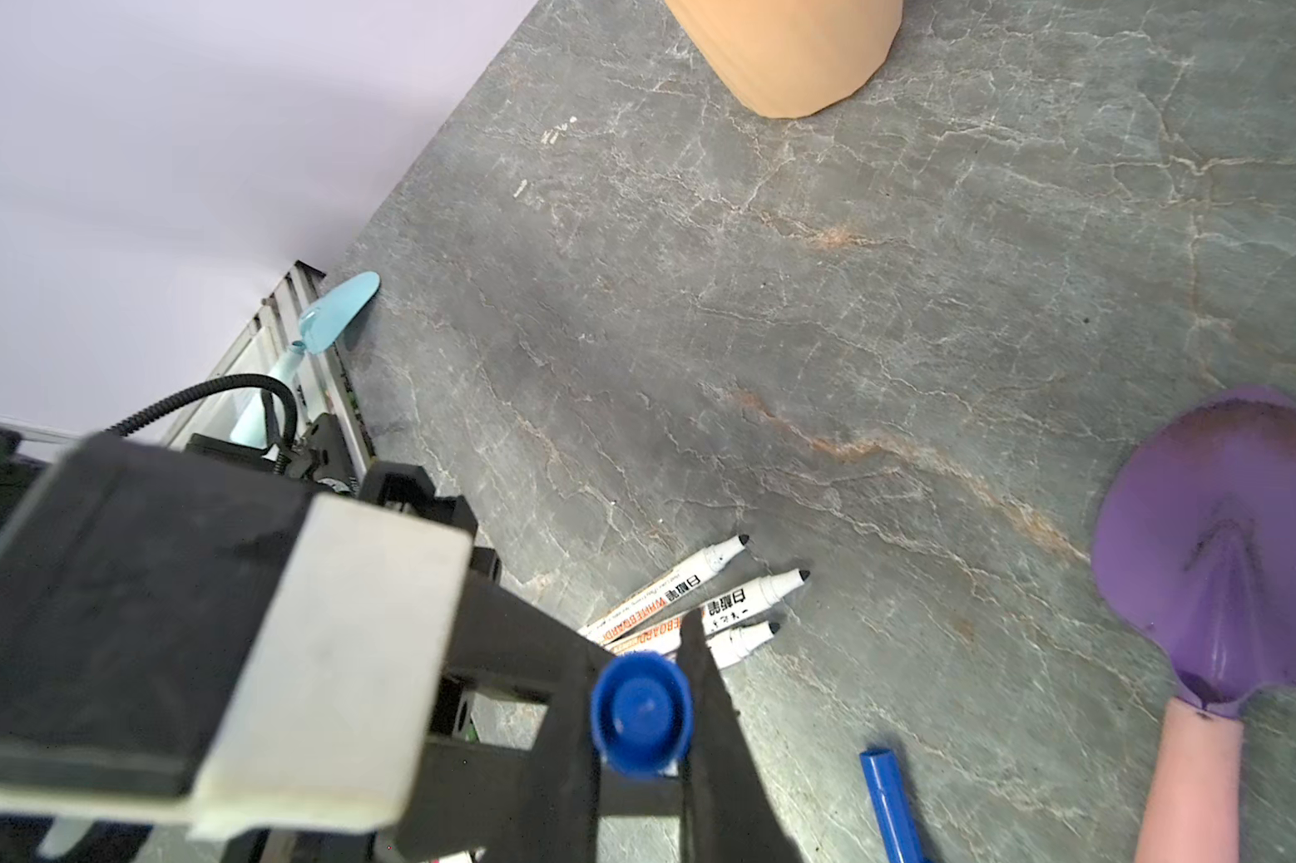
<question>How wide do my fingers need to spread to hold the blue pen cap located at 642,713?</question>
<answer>Approx. 1.3 cm.</answer>
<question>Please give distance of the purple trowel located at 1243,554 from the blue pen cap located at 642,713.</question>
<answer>Approx. 22.6 cm.</answer>
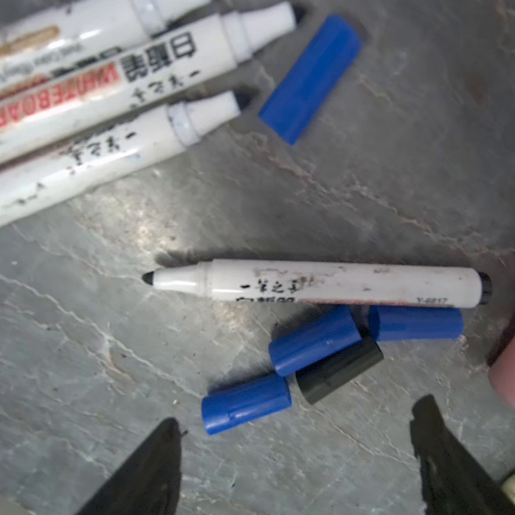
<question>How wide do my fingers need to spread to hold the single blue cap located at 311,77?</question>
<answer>Approx. 1.3 cm.</answer>
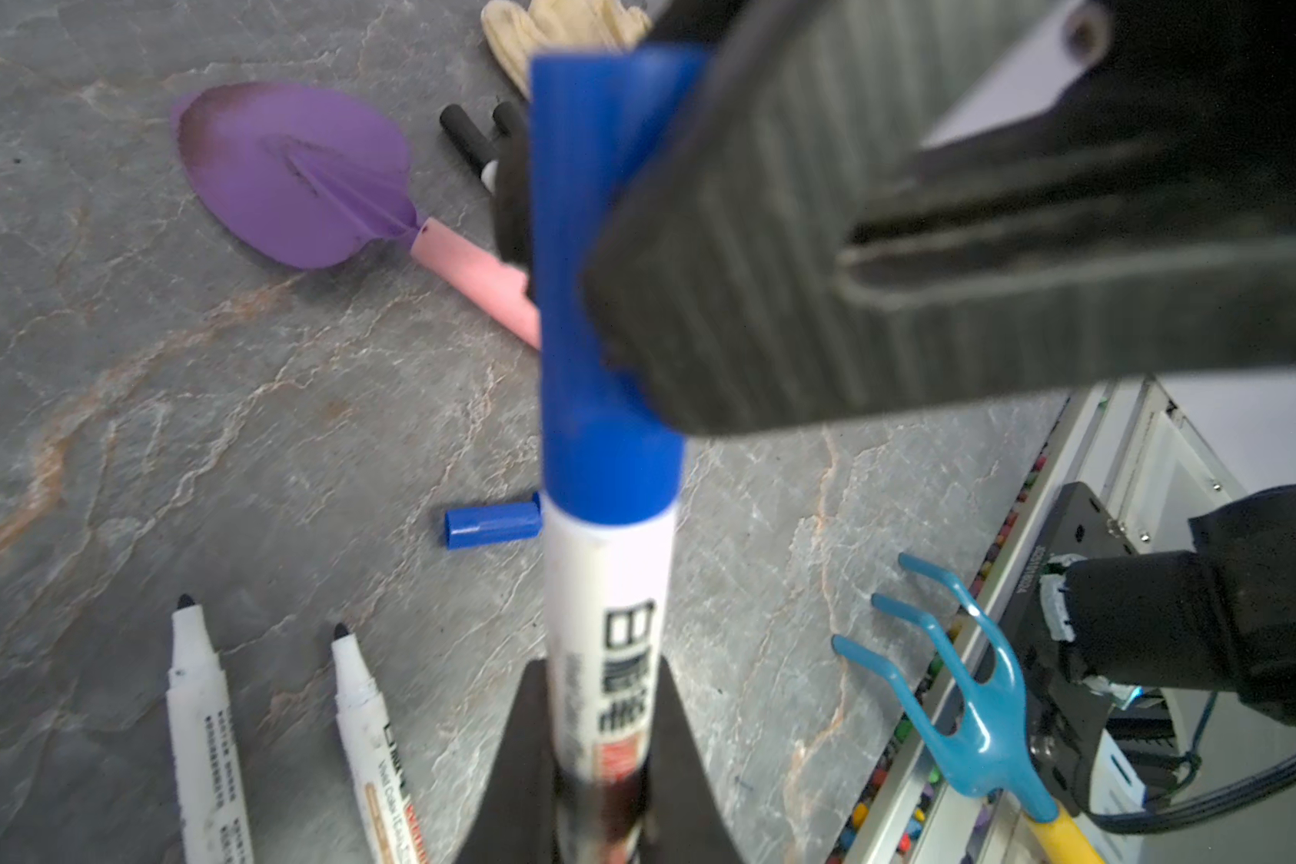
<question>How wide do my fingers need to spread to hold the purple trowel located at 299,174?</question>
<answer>Approx. 8.2 cm.</answer>
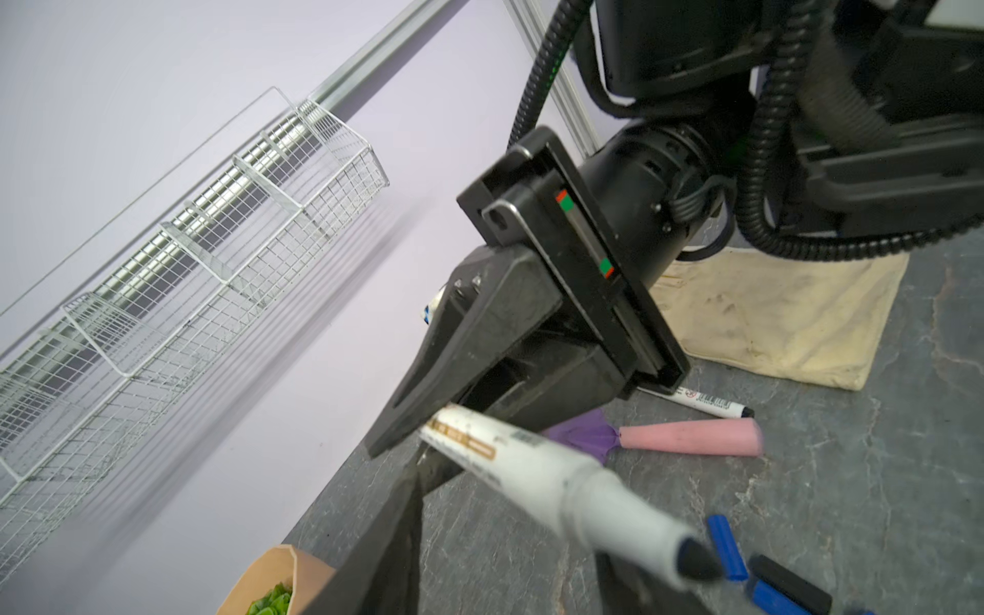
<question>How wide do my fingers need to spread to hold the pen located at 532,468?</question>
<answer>Approx. 1.4 cm.</answer>
